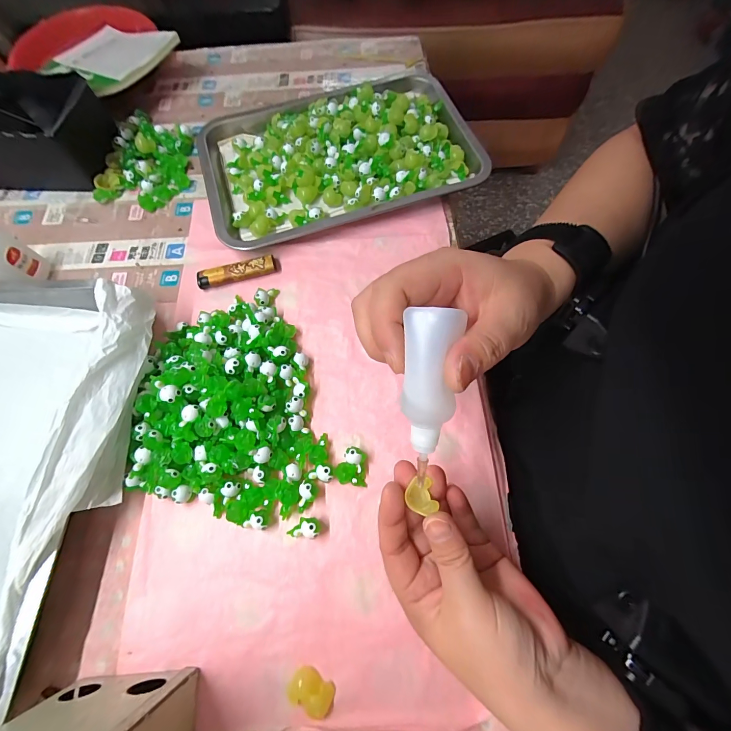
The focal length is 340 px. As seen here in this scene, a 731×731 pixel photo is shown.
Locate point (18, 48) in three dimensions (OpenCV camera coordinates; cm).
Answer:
(-48.3, -44.1, 47.6)

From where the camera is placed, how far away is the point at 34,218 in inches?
15.73

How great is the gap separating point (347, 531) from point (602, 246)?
0.287m

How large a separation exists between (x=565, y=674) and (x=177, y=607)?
257 mm

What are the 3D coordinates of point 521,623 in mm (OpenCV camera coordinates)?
(86, 143, 190)

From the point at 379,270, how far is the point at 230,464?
0.777 ft

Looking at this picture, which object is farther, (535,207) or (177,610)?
(535,207)

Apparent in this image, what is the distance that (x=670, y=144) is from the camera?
0.251 meters

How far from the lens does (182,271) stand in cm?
36.7

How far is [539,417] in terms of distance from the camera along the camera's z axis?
0.336m

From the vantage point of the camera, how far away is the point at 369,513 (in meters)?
0.275

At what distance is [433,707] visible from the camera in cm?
22.9

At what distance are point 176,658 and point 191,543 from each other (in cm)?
7.3

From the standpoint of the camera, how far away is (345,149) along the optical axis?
395 millimetres

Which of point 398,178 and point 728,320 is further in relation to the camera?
point 398,178

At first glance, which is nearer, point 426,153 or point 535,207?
point 426,153

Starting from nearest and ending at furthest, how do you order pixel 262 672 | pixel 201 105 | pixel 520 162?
pixel 262 672
pixel 201 105
pixel 520 162

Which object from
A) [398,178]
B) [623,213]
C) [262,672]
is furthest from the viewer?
[398,178]

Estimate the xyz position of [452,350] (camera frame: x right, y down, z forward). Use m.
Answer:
(0.042, -0.007, 0.164)

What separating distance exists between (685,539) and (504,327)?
0.873 feet

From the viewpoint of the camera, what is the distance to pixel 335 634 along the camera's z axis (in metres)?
0.246

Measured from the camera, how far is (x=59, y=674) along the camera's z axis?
0.798ft

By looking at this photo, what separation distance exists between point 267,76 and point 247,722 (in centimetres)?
69.1
